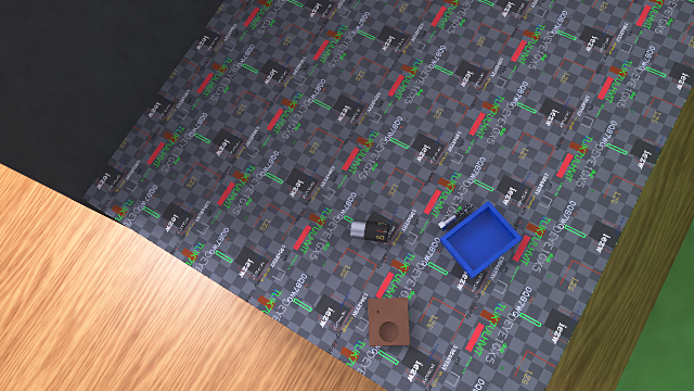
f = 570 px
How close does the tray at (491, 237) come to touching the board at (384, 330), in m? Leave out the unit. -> 0.102
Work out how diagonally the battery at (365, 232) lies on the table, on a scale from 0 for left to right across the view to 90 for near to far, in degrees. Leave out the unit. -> 10
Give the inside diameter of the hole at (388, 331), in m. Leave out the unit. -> 0.032
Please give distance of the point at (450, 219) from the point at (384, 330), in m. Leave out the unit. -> 0.214
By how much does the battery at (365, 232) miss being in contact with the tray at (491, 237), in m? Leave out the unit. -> 0.087
